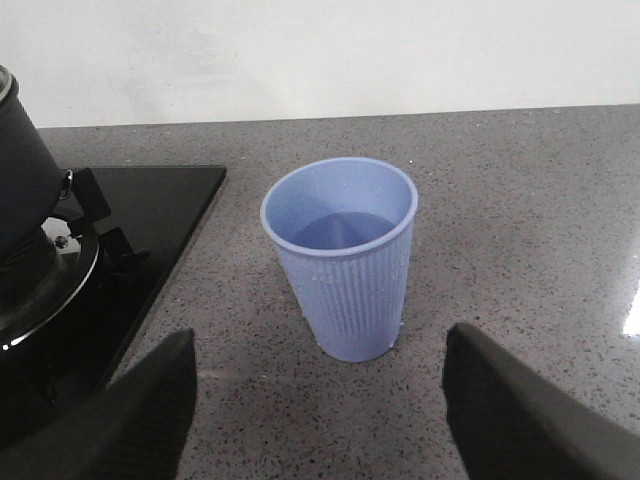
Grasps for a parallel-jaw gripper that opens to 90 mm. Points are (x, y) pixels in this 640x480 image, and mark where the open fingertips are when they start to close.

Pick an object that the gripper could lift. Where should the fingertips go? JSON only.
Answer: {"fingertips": [[262, 268], [428, 260]]}

